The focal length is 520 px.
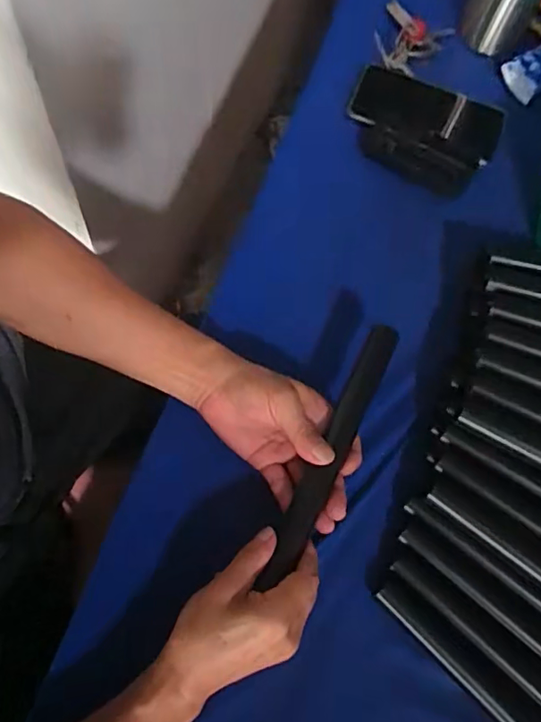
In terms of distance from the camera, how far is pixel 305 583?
0.349 meters

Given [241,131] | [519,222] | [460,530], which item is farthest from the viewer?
[241,131]

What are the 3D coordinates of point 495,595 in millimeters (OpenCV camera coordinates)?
(189, 199, 413)

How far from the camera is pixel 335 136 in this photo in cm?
61.6

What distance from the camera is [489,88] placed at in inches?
26.31

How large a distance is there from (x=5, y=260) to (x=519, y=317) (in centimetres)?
42.1

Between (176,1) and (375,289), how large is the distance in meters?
0.582

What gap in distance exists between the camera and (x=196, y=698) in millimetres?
316

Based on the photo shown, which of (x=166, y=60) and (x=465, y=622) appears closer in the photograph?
(x=465, y=622)

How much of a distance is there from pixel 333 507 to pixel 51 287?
0.911 feet

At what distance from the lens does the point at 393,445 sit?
47.5 centimetres

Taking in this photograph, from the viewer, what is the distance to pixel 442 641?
39.5cm

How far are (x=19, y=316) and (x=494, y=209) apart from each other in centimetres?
48.4

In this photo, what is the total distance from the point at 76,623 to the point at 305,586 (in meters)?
0.203

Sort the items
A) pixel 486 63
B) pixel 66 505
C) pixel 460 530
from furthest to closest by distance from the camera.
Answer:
pixel 486 63
pixel 66 505
pixel 460 530

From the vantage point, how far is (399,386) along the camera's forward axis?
496 mm

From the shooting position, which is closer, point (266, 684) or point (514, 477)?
point (266, 684)

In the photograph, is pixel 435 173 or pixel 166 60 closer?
pixel 435 173

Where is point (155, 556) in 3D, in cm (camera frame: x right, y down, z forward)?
(-10.1, 17.3, 42.2)

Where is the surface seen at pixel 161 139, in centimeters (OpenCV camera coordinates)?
(-19.1, -35.9, 98.1)

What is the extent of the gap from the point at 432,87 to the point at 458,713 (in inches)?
25.01

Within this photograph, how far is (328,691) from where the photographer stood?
371 mm

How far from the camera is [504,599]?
1.353ft
